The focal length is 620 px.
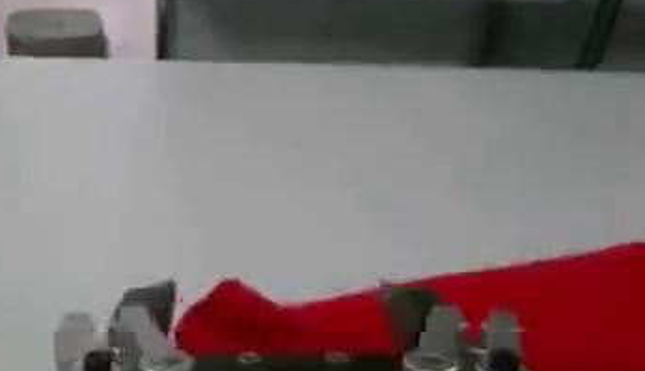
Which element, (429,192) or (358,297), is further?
(429,192)

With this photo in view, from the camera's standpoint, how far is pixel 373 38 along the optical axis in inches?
69.07

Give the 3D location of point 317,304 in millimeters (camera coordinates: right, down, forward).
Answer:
(-4, 62, 330)

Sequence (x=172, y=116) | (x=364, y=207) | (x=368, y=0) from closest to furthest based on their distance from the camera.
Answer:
(x=364, y=207)
(x=172, y=116)
(x=368, y=0)

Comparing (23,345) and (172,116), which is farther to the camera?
(172,116)

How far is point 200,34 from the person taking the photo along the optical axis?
1.641 m

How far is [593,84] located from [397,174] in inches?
13.47

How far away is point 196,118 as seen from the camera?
511mm

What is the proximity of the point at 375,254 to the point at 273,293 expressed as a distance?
0.076m

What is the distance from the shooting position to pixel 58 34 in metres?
1.457

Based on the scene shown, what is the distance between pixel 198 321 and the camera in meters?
0.296

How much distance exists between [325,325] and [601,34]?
4.250 ft

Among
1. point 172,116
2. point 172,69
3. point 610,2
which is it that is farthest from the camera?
point 610,2

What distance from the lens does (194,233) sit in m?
0.378

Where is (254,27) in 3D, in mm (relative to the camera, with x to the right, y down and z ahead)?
(-190, -436, 1661)

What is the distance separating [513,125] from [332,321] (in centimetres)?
33.4

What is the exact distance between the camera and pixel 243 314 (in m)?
0.301

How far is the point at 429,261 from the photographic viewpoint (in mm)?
390

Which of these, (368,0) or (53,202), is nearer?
(53,202)

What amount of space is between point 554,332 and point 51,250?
28.1 centimetres

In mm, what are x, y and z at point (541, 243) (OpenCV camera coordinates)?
(141, 37, 426)

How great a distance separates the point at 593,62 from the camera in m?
1.434

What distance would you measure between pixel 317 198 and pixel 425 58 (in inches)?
57.97
